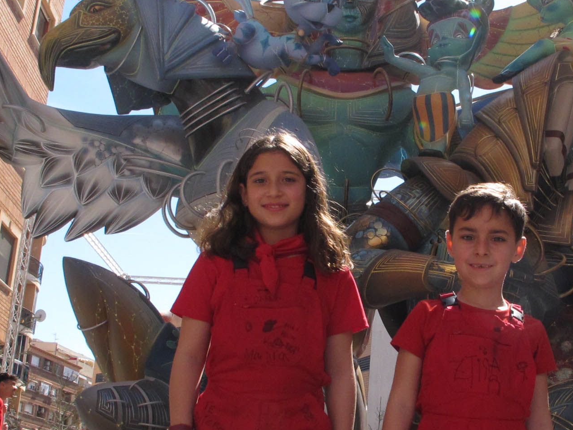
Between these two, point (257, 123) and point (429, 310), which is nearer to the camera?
point (429, 310)

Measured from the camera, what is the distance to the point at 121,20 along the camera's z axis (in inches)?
192

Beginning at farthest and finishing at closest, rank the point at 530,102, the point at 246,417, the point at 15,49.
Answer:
the point at 15,49 → the point at 530,102 → the point at 246,417

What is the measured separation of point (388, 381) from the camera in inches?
581

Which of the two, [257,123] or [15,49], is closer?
[257,123]

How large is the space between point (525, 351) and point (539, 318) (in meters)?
1.88

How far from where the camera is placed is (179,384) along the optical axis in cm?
229

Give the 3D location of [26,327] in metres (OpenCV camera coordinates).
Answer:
(-11.82, 5.15, 45.00)

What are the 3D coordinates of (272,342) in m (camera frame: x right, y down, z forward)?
(-0.03, 0.30, 2.30)

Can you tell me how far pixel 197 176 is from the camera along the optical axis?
183 inches

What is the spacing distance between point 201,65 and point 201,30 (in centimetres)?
18

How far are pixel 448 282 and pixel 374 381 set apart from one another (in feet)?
38.8

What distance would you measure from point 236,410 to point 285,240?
47 cm

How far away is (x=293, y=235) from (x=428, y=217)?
1.98 metres

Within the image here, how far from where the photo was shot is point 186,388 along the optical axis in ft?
7.51

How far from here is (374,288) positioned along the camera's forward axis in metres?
4.16

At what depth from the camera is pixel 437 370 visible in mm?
2412

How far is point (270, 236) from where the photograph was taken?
8.21 feet

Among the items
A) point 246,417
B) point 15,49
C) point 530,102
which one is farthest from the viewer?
point 15,49

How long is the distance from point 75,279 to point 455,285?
66.4 inches

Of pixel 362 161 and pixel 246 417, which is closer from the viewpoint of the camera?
pixel 246 417

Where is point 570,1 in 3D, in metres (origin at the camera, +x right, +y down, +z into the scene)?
(1.42, -1.07, 4.79)

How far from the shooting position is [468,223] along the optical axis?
253cm
